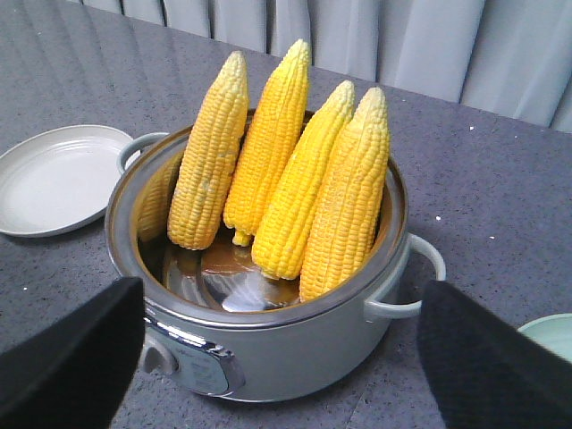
1. If someone wants the gripper to touch the corn, which way, left or right, should they move it in the camera's view?
Left
2. If the next step is grabbing the corn, which way, left or right in the camera image, should the gripper head?
Left
